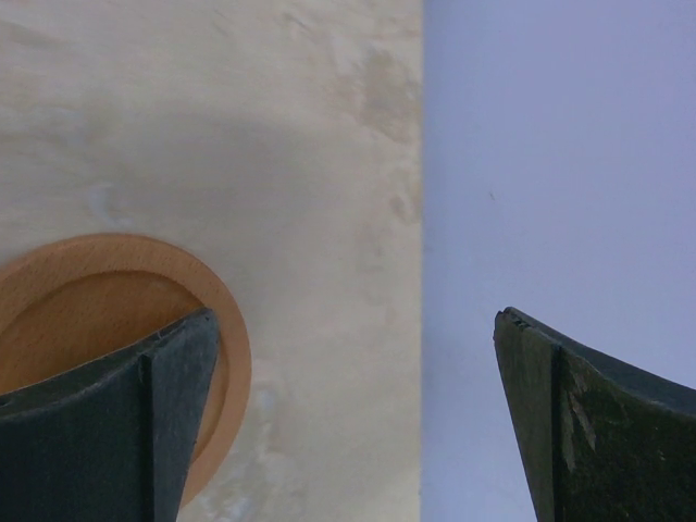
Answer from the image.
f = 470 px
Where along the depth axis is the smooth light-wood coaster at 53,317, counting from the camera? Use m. The depth is 0.121 m.
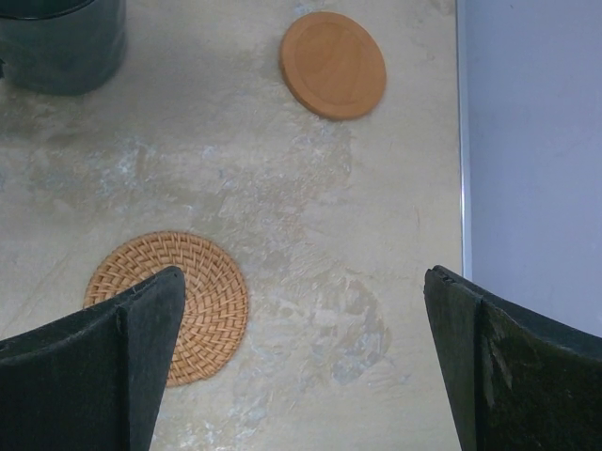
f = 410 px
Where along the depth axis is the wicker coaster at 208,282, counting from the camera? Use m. The depth is 0.266 m.
